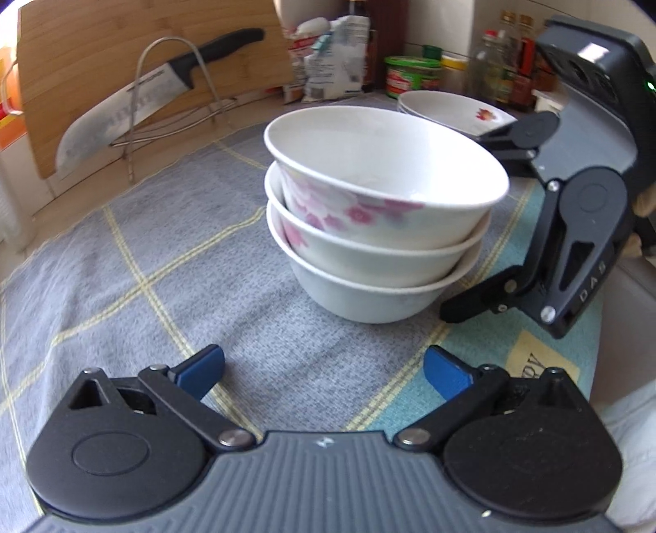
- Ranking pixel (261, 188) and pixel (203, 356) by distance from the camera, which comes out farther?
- Pixel (261, 188)
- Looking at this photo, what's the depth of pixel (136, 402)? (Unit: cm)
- 7.7 centimetres
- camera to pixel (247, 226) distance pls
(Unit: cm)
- 22.0 centimetres
